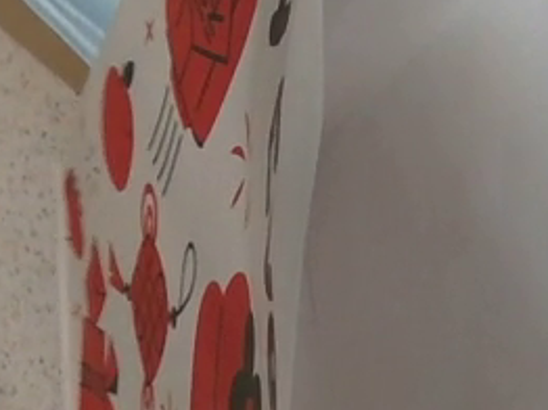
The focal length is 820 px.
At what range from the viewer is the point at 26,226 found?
0.408m

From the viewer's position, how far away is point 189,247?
0.166 m

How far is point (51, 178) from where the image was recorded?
420mm

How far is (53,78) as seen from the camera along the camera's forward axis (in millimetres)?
434

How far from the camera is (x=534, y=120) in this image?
0.931 ft

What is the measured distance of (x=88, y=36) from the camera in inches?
14.62

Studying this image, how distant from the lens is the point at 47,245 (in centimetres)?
41.1

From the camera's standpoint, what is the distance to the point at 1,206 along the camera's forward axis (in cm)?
40.4

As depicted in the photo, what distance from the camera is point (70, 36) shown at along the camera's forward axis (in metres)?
0.368
